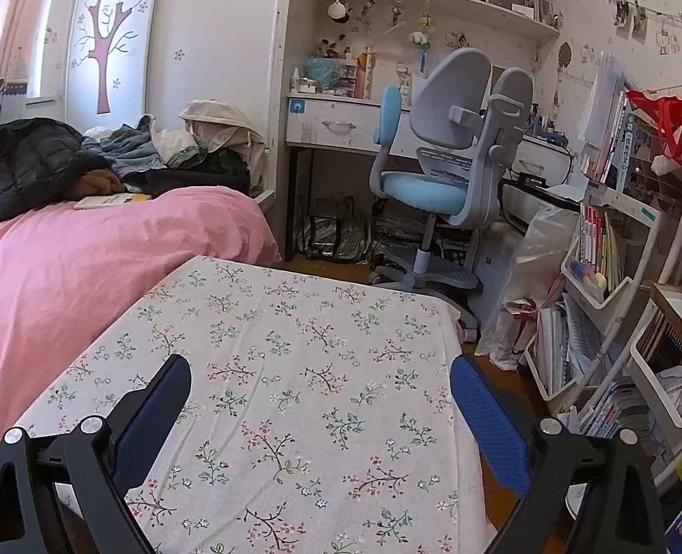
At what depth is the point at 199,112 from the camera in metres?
0.973

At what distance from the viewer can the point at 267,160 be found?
3.722 ft

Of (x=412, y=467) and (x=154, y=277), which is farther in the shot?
(x=154, y=277)

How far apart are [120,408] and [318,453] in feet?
0.836

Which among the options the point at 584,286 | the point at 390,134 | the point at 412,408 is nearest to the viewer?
the point at 412,408

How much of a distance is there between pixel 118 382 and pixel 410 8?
1.793m

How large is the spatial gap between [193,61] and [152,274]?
1.056 m

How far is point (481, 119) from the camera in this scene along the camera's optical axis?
0.695 m

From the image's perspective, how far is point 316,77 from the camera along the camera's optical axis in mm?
1238

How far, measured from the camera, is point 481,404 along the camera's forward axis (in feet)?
0.301

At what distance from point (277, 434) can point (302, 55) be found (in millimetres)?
1406

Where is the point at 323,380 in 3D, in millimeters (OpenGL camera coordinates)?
(-19, -124, -375)

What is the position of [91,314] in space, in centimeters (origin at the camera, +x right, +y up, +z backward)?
(-36.1, -5.9, -36.5)

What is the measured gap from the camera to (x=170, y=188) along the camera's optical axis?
2.792 feet

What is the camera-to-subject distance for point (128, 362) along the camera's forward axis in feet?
1.091

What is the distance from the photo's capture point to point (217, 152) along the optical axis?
104.3cm

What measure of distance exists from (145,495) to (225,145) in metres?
1.104

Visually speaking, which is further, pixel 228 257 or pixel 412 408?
pixel 228 257

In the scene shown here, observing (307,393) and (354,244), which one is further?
(354,244)

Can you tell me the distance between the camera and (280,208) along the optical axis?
1.294 m

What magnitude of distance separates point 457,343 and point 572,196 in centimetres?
81.8

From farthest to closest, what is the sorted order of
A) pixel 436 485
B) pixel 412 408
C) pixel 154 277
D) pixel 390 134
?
1. pixel 390 134
2. pixel 154 277
3. pixel 412 408
4. pixel 436 485

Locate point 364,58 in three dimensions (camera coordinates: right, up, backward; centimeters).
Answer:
(13.8, 110.9, -137.6)
